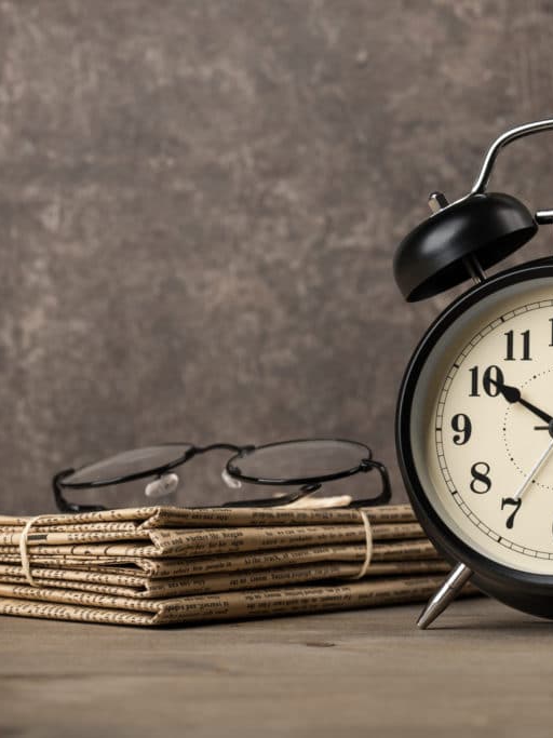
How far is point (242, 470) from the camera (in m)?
0.70
